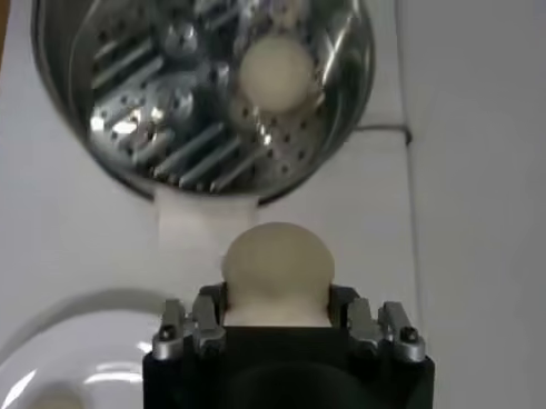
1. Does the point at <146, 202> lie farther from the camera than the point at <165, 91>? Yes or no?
yes
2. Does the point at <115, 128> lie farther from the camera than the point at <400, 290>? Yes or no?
no
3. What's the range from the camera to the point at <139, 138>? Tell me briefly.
Depth: 0.354m.
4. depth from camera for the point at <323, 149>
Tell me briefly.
0.343m from the camera.
